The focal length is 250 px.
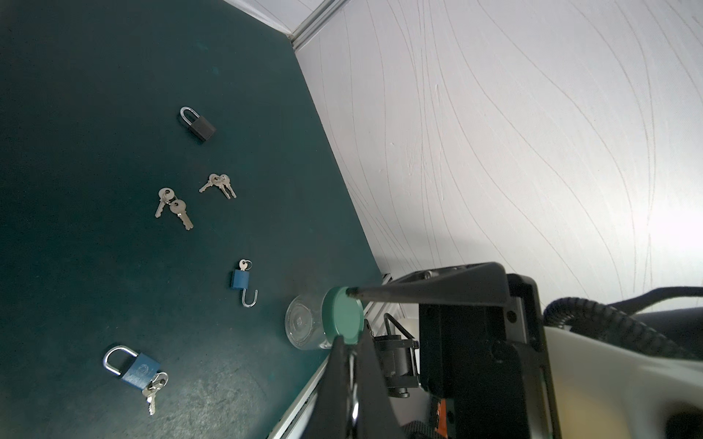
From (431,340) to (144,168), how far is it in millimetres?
372

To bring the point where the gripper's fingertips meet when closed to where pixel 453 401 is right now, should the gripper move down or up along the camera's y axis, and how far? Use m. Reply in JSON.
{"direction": "down", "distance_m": 0.054}

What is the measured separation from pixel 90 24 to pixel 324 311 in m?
0.467

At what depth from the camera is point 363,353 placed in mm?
84

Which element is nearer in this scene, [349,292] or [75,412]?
[349,292]

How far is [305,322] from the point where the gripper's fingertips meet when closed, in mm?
373

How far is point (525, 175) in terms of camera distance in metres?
0.554

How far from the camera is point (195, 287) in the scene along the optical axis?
321 millimetres

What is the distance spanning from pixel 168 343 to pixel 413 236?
58.4 centimetres

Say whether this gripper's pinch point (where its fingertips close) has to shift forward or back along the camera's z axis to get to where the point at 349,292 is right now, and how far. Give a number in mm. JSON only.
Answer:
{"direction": "forward", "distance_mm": 27}

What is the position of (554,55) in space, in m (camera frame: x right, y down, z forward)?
(0.418, -0.291, 0.494)

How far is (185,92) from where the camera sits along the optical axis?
1.291ft

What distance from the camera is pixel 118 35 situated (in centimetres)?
33.5

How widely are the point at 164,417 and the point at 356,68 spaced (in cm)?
75.2

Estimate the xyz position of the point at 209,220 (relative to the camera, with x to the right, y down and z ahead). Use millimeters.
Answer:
(-202, 14, 362)

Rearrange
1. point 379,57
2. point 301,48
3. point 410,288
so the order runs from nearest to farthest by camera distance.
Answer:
point 410,288 → point 379,57 → point 301,48

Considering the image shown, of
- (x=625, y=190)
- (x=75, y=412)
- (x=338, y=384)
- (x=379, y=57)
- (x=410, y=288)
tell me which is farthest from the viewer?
(x=379, y=57)

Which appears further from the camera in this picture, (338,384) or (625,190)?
(625,190)

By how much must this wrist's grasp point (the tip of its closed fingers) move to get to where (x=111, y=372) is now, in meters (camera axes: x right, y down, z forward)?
(-0.228, 0.097, 0.145)

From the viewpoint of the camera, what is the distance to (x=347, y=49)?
693mm

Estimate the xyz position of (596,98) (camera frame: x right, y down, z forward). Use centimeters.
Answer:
(48.4, -20.3, 47.8)

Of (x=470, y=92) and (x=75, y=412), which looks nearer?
(x=75, y=412)

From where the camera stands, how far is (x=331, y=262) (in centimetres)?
55.8

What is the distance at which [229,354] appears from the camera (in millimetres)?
330

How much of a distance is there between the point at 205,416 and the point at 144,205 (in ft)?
0.809

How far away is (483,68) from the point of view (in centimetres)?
55.3

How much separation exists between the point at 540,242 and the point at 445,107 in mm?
368
